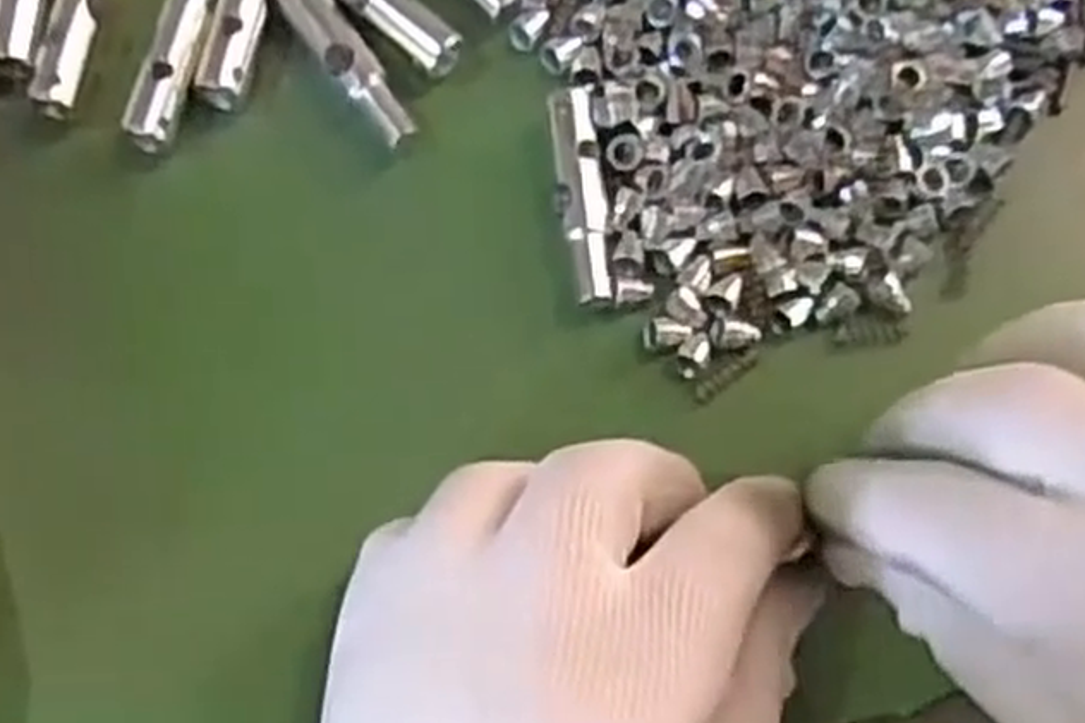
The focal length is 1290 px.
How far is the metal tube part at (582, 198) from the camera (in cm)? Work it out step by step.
Opposite edges: (566, 87), (601, 311)
Physical span ≈ 5.2 cm
Apparent span = sqrt((601 - 566)^2 + (311 - 87)^2) = 227 px
Distance from the camera = focal length * physical span / apparent span = 1290 * 5.2 / 227 = 29.6 cm
